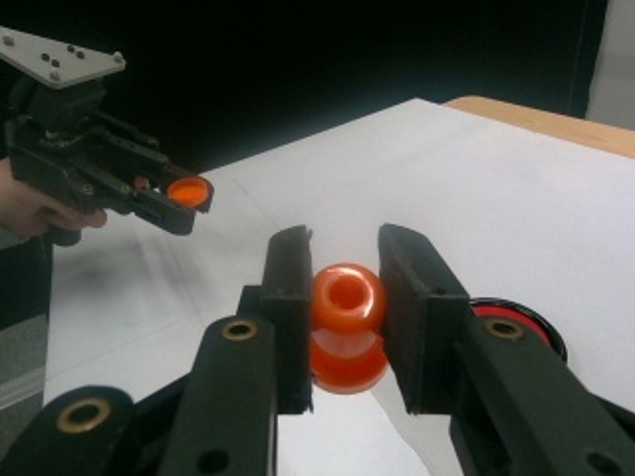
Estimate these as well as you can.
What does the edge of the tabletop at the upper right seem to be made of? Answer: It seems to be made of wood.
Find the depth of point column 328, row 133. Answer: Roughly 55.9 centimeters from the viewpoint.
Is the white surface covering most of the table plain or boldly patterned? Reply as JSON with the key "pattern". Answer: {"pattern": "plain"}
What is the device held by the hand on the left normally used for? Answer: It is a gripper, normally used for grasping and holding objects.
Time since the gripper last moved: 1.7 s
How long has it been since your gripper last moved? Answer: It has been 1.7 s since my gripper last moved.
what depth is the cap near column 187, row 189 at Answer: Somewhere near 29.6 centimeters.
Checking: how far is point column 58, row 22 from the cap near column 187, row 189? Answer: Somewhere around 57.3 centimeters.
